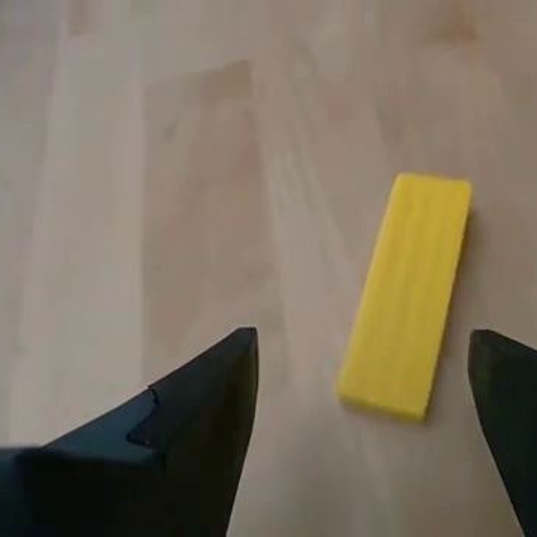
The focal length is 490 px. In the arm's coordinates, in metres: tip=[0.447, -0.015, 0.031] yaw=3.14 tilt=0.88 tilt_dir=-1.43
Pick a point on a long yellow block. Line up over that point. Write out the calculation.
Long yellow block: pixel (409, 291)
Spot straight below the gripper: (375, 382)
Gap right in the picture: about 0.011 m
Gap up in the picture: about 0.025 m
Picture right, in the arm's axes = (cos(yaw), sin(yaw)) = (cos(3.14), sin(3.14)) = (-1.000, 0.002)
Picture up, in the arm's axes = (-sin(yaw), cos(yaw)) = (-0.002, -1.000)
Move = gap right * picture right + gap up * picture up = 0.011 * (-1.000, 0.002) + 0.025 * (-0.002, -1.000) = (-0.011, -0.025) m
New position = tip + move = (0.447, -0.015) + (-0.011, -0.025) = (0.436, -0.040) m
Distance to move = sqrt((-0.011)^2 + (-0.025)^2) = 0.027 m
Lined up before the move (within 0.02 m)? 0.027 >= 0.02, so no
